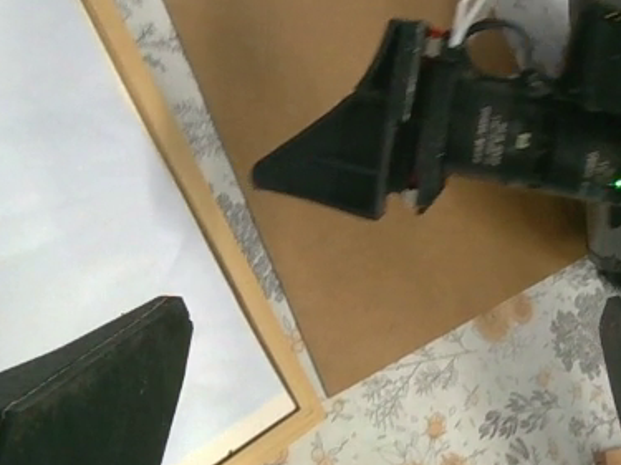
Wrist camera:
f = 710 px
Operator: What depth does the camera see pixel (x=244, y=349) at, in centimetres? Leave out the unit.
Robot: 48.2
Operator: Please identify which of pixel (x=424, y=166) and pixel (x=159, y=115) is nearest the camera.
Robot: pixel (x=424, y=166)
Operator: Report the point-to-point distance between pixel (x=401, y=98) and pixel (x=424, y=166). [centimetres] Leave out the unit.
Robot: 4.0
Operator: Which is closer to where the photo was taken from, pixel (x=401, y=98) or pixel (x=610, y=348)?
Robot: pixel (x=610, y=348)
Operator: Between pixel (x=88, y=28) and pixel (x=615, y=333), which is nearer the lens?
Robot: pixel (x=615, y=333)
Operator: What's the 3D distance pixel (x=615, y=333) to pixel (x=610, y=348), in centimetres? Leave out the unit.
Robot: 0.5
